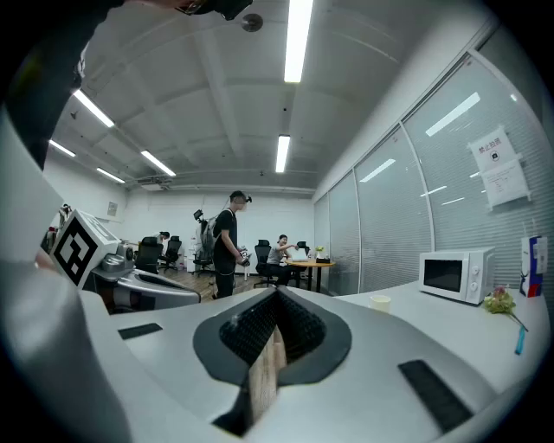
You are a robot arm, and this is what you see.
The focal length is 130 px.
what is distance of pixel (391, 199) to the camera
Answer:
1.18 metres
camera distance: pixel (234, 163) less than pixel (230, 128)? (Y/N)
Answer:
N
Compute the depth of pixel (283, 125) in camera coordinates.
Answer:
2.54 metres
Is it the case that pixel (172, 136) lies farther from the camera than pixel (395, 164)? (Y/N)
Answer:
Y
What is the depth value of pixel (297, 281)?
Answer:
2.34 metres
